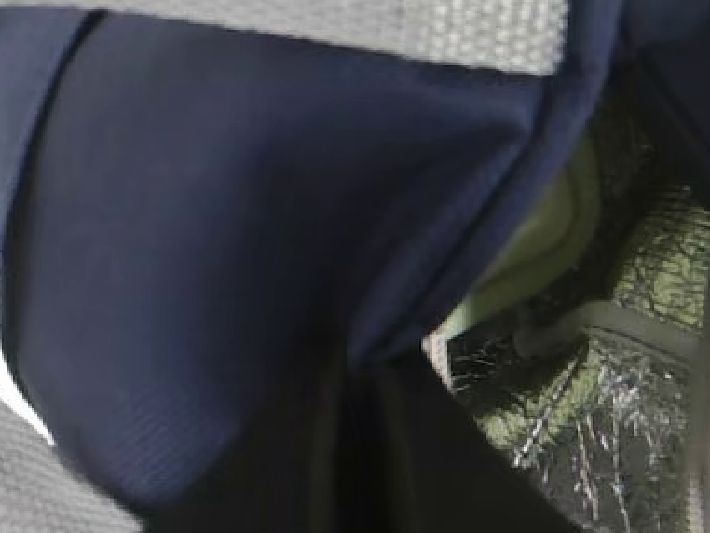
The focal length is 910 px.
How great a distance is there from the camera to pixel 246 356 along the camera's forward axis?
0.407ft

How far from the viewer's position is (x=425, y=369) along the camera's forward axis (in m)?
0.106

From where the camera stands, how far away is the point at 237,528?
0.073m

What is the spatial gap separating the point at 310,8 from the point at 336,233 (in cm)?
3.0

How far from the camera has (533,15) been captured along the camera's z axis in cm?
9.4

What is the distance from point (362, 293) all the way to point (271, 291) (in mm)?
13

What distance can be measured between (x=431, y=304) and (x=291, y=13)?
38mm

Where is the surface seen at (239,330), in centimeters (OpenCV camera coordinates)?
(-1.5, 0.9, 12.3)

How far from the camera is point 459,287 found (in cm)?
10.9

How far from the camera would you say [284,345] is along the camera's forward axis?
0.404 feet

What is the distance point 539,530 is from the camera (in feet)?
0.247

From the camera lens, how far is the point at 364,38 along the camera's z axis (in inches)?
3.78

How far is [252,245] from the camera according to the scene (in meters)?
0.118

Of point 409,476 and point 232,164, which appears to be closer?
point 409,476

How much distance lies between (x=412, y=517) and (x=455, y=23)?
1.92 inches

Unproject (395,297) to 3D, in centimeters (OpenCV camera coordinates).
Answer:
(0.5, 0.4, 11.0)

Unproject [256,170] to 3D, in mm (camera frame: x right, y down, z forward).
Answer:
(-12, -12, 114)

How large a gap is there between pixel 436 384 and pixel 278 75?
40 millimetres
